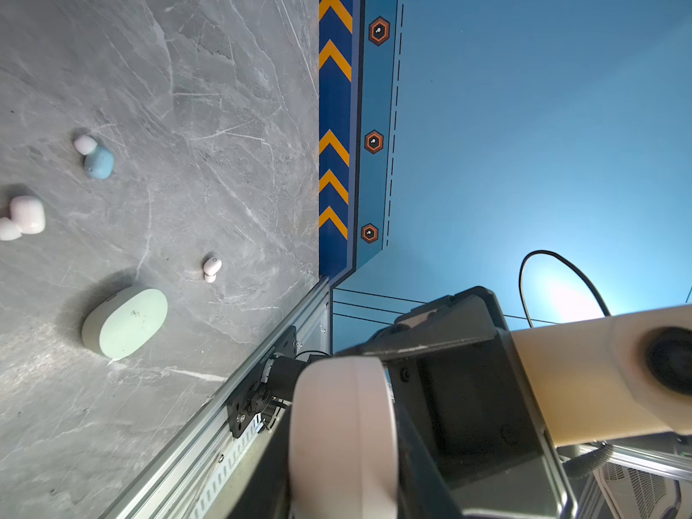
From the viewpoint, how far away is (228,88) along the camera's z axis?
336mm

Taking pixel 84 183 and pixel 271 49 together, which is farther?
pixel 271 49

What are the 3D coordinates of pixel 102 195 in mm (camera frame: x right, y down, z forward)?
(-187, -46, 221)

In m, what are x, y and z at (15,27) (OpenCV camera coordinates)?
(-0.192, -0.126, 0.164)

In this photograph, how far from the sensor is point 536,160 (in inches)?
22.82

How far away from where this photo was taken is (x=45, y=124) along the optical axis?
18.3 cm

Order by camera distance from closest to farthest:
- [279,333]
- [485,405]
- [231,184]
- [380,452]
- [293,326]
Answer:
[380,452]
[485,405]
[231,184]
[279,333]
[293,326]

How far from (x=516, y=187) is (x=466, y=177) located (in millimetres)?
102

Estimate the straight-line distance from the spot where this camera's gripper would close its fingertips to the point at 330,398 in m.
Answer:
0.031

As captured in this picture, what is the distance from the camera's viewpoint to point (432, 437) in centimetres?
15.6

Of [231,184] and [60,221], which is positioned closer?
[60,221]

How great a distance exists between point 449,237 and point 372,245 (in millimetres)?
180

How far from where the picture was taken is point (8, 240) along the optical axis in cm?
17.4

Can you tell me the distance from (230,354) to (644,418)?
402 millimetres

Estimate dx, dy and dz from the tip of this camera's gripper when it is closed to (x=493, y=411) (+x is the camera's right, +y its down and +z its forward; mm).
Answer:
(71, 18, 44)

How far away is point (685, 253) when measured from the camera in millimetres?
561

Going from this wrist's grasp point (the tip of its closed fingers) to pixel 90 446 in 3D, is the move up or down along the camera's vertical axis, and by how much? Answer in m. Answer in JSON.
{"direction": "down", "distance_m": 0.092}

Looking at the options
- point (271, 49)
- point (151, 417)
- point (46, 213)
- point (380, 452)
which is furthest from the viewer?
point (271, 49)

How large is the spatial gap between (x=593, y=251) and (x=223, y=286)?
2.318 feet

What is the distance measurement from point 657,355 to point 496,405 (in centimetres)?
6.2

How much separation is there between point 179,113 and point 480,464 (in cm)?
33.9

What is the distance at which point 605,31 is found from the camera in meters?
0.495

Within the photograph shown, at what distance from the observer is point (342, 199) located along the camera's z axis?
704mm

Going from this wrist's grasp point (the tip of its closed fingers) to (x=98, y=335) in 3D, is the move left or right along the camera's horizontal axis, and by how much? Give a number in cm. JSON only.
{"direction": "left", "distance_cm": 17.7}

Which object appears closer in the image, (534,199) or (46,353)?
(46,353)

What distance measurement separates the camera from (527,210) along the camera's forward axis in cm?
61.1

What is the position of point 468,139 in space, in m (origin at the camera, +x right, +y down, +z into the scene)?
(0.254, -0.233, 0.599)
